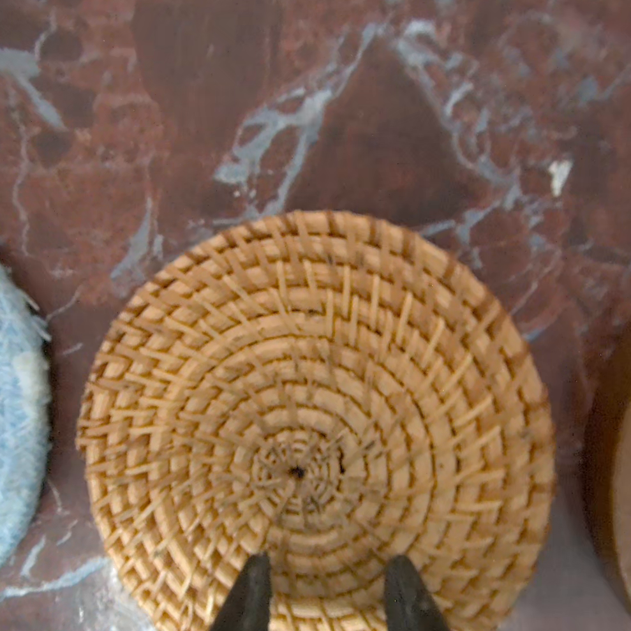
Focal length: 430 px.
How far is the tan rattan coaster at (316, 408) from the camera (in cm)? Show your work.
Actual size ≈ 10.5 cm
Edge pixels: (112, 561), (528, 349)
Apparent size = √((528 - 112)² + (561 - 349)²) = 467 px
Distance = focal length · actual size / apparent size = 430 · 10.5 / 467 = 9.7 cm
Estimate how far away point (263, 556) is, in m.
0.092
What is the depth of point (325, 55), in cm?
9.2
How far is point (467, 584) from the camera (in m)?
0.092
